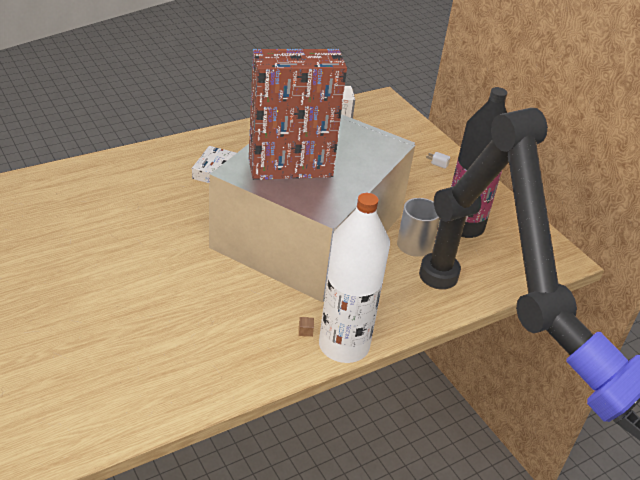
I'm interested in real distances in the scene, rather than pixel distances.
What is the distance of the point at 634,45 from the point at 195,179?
919mm

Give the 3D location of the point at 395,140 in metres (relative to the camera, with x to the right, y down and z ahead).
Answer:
(0.146, -0.192, 1.571)

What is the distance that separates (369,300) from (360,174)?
0.29 m

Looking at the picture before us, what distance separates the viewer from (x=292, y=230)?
139.9cm

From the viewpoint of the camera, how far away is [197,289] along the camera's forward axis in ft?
4.77

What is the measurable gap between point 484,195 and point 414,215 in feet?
0.46

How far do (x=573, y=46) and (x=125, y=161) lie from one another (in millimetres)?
983

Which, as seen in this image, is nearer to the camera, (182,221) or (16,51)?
(182,221)

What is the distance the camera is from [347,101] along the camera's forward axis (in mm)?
1815

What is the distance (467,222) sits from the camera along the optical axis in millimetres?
1613

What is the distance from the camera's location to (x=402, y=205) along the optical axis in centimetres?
165.5

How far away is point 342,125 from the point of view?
5.231ft

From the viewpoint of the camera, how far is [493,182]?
1557 mm

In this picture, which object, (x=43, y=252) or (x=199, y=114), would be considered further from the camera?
(x=199, y=114)

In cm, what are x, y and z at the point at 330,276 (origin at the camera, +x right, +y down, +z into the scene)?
(1.6, 5.7, 126.7)

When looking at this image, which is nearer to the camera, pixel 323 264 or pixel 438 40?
pixel 323 264

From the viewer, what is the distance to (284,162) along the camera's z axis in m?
1.42
